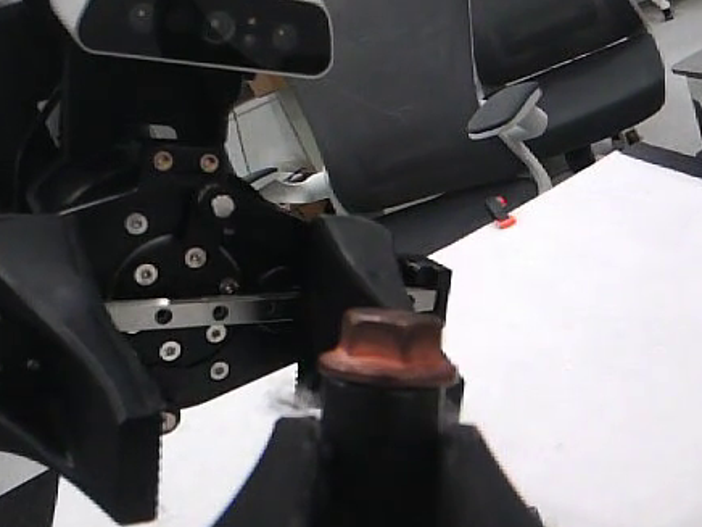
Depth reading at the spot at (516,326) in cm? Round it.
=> 59
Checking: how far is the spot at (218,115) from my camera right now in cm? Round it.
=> 22
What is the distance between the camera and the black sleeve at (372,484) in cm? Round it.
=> 10
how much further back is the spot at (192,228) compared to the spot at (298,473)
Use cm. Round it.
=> 11
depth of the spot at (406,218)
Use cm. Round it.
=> 169
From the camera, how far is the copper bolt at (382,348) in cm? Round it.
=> 10
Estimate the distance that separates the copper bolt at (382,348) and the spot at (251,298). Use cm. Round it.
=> 11
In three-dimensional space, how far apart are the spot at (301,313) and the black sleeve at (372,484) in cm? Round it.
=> 12
